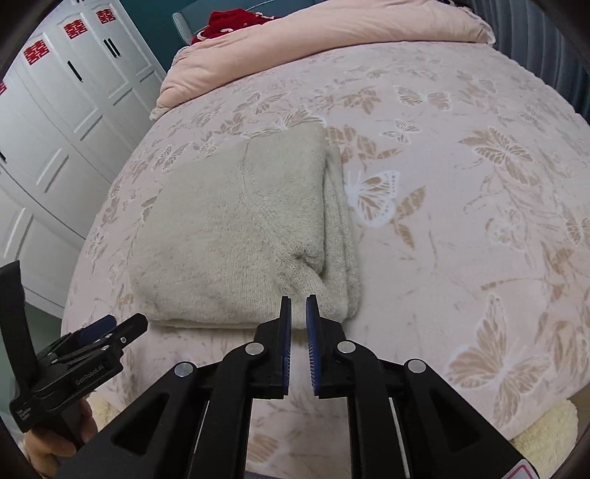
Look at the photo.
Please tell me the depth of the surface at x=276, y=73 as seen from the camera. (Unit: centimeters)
Looking through the camera, the surface at x=276, y=73 is about 59.2 centimeters away.

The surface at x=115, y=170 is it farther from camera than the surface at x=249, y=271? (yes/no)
Yes

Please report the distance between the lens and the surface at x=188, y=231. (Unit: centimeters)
The estimated depth of the surface at x=188, y=231 from the camera is 21.5 centimeters.

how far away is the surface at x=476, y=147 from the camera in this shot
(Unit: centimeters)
The surface at x=476, y=147 appears at a camera distance of 23.7 centimeters.

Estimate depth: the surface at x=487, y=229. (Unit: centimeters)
In camera coordinates, the surface at x=487, y=229 has a depth of 18.2 centimeters.

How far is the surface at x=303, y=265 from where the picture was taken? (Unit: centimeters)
From where the picture was taken, the surface at x=303, y=265 is about 16.4 centimeters away.

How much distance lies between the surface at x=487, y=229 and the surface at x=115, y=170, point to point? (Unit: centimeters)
The surface at x=487, y=229 and the surface at x=115, y=170 sit about 168.6 centimeters from each other.

